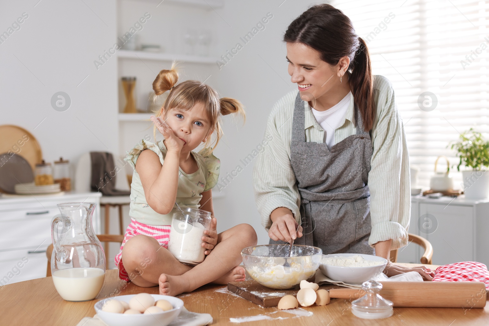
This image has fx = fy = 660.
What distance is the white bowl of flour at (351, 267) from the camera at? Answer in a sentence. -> Seen from the camera, the white bowl of flour at (351, 267) lies at a depth of 1.78 m.
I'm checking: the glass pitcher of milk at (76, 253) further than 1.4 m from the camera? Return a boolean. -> True
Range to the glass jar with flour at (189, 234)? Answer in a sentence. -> From where the picture was taken, the glass jar with flour at (189, 234) is about 1.88 m away.
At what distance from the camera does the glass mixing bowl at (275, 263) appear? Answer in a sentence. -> Along the camera's viewing axis, the glass mixing bowl at (275, 263) is 1.77 m out.
